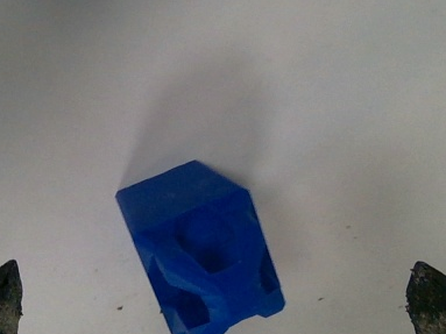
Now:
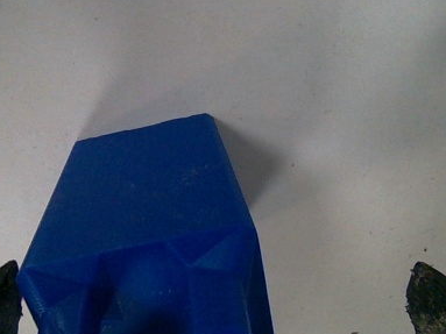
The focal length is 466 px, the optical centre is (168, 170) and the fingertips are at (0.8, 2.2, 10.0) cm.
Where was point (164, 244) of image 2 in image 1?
[206, 205]
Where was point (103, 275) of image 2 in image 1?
[179, 230]
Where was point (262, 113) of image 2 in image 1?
[228, 154]
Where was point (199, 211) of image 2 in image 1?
[217, 193]
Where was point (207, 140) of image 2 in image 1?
[202, 168]
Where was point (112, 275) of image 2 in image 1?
[182, 230]
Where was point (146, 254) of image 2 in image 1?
[197, 213]
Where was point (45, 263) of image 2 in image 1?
[148, 227]
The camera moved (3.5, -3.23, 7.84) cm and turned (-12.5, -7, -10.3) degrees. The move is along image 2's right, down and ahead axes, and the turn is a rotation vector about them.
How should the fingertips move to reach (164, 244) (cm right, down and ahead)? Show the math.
In image 1: (206, 205)
Lens distortion: small
Without the rotation = (206, 205) rotated by (12.5, 7, 10.3) degrees = (267, 115)
Parallax in y = 115 - 244 = -129 px
Pixels from centre = 115 - 170 = -55 px
Depth = (focal length * move down - pixels from centre * move ahead) / parallax = (466 * (-3.23) - (-55) * 7.84) / (-129) = (-1505.18 - (-431.2)) / (-129) = -1073.98 / (-129) = 8.3 cm
Right of the camera = (x - centre x) * depth / focal length = (164 - 168) * 8.3 / 466 = -0.1 cm
Down from the camera = (y - centre y) * depth / focal length = (244 - 170) * 8.3 / 466 = 1.3 cm
Offset = (right, down, depth) - fingertips = (-0.1, 1.3, 8.3) - (0.8, 2.2, 10.0) = (-0.9, -0.9, -1.7) cm
Between the fingers? maybe
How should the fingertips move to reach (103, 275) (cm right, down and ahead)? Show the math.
In image 1: (179, 230)
Lens distortion: small
Without the rotation = (179, 230) rotated by (12.5, 7, 10.3) degrees = (234, 135)
Parallax in y = 135 - 275 = -140 px
Pixels from centre = 135 - 170 = -35 px
Depth = (focal length * move down - pixels from centre * move ahead) / parallax = (466 * (-3.23) - (-35) * 7.84) / (-140) = (-1505.18 - (-274.4)) / (-140) = -1230.78 / (-140) = 8.8 cm
Right of the camera = (x - centre x) * depth / focal length = (103 - 168) * 8.8 / 466 = -1.2 cm
Down from the camera = (y - centre y) * depth / focal length = (275 - 170) * 8.8 / 466 = 2.0 cm
Offset = (right, down, depth) - fingertips = (-1.2, 2.0, 8.8) - (0.8, 2.2, 10.0) = (-2.0, -0.2, -1.2) cm
Between the fingers? maybe
